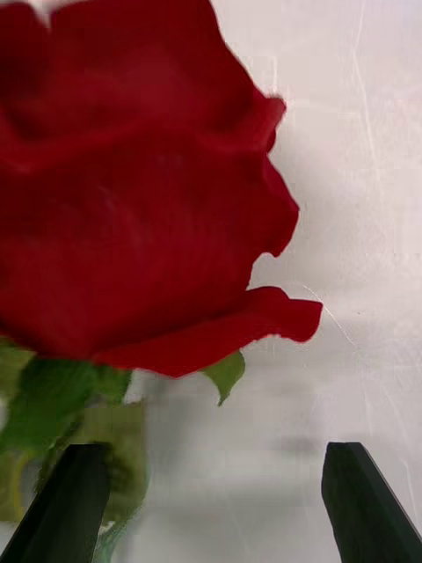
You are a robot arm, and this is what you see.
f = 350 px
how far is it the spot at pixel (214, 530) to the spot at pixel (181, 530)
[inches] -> About 0.5 inches.
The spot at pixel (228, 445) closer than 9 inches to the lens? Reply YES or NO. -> YES.
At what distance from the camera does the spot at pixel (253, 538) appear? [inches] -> About 4.7 inches.
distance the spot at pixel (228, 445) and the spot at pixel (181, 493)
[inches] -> About 1.0 inches.
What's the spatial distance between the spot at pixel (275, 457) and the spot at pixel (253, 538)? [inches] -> About 1.2 inches.
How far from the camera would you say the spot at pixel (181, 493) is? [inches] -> About 4.7 inches.
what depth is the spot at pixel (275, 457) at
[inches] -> About 4.6 inches.
